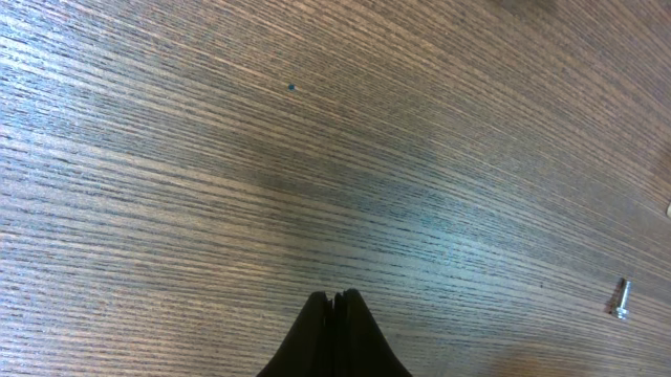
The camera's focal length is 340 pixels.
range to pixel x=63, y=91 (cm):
9
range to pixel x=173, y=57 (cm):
10
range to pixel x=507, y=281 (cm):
16
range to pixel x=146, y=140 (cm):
10
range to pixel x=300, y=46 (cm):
11
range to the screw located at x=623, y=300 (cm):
20
